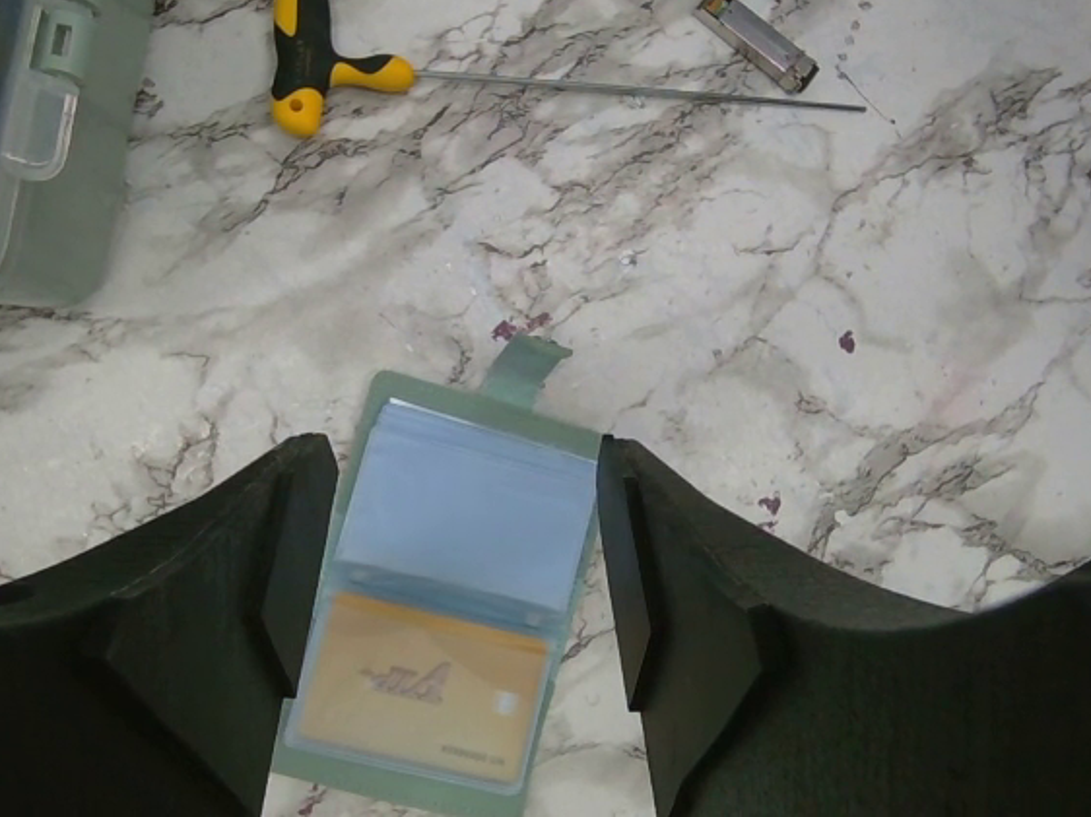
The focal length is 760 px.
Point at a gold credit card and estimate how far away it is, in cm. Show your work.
Pixel: (410, 686)
Opposite edges: (406, 761), (439, 616)
Apparent size = √((439 - 406)² + (761 - 616)²) = 149 px
Physical size ≈ 5.6 cm
Distance from the camera = focal length × physical size / apparent size = 760 × 5.6 / 149 = 28.6 cm
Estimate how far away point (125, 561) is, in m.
0.08
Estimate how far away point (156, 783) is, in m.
0.07
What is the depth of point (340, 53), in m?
0.31
